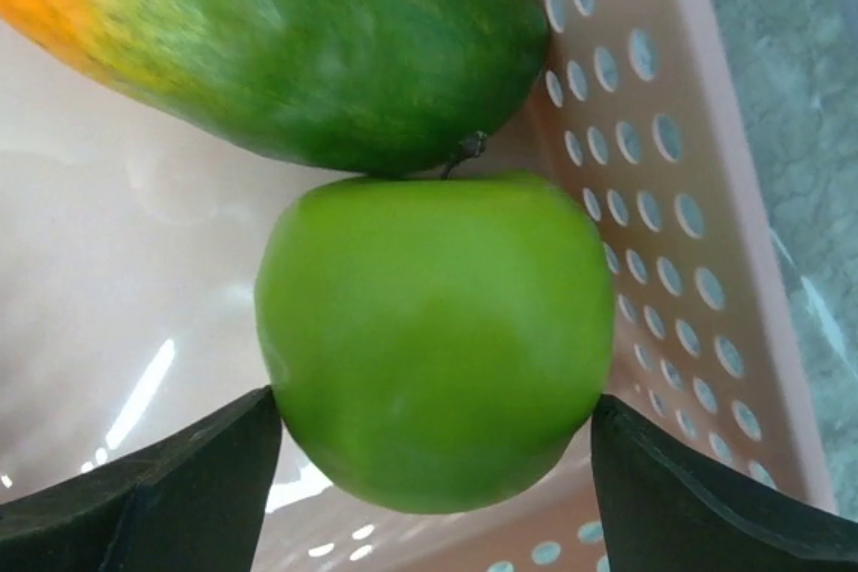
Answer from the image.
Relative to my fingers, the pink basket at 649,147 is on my right.
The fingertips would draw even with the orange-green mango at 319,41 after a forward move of 3 centimeters.
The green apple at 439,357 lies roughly 4 centimeters from the fingertips.
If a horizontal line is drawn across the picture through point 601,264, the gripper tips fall below it.
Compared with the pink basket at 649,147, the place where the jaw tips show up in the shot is lower.
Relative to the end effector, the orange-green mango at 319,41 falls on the left.
